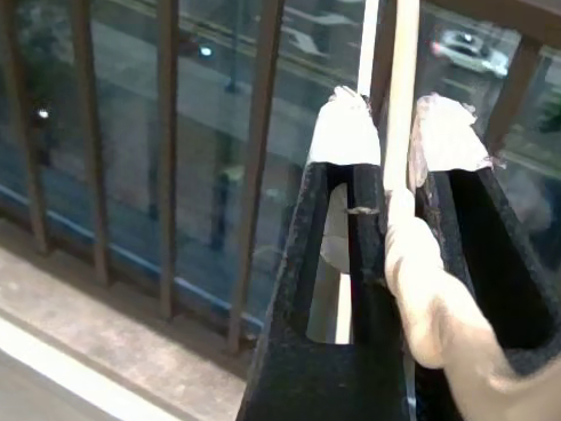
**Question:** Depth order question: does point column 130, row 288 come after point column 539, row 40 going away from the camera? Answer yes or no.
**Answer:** yes

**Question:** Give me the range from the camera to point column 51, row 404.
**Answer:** 139.3 centimeters

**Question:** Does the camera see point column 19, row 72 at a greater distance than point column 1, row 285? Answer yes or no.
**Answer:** no

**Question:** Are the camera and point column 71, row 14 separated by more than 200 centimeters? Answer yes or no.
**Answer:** no

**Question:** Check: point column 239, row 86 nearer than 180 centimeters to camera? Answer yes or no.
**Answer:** yes

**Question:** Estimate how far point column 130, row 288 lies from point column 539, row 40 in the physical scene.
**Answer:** 83.9 centimeters

